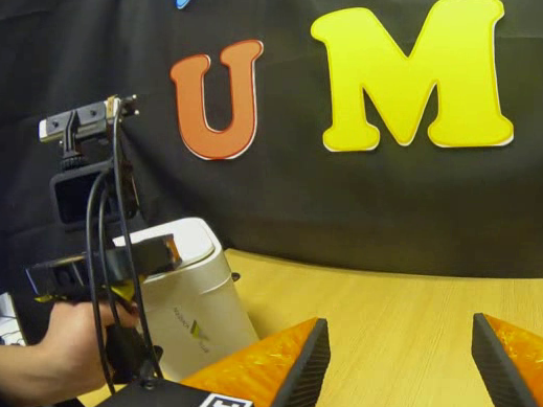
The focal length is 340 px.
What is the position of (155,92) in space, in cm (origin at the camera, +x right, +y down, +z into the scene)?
(-37.0, -34.3, 90.4)

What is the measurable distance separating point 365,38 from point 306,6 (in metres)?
0.168

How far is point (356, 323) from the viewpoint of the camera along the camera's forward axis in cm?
59.8

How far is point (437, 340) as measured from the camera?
1.617ft

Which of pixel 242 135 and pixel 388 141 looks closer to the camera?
pixel 388 141

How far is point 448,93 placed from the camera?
0.461 meters

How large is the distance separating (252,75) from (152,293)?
1.773 feet

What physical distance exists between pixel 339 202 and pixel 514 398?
0.617 meters

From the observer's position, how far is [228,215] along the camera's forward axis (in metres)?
0.873

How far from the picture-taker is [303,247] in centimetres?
80.6

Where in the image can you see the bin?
(196,306)

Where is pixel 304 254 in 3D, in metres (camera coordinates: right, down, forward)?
(0.079, 0.144, 0.825)

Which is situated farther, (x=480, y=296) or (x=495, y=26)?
(x=480, y=296)

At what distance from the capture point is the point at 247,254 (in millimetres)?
971

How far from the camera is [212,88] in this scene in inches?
29.97

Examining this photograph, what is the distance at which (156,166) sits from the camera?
0.987 m

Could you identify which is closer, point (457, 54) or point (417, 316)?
point (457, 54)

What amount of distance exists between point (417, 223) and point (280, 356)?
55.4 cm
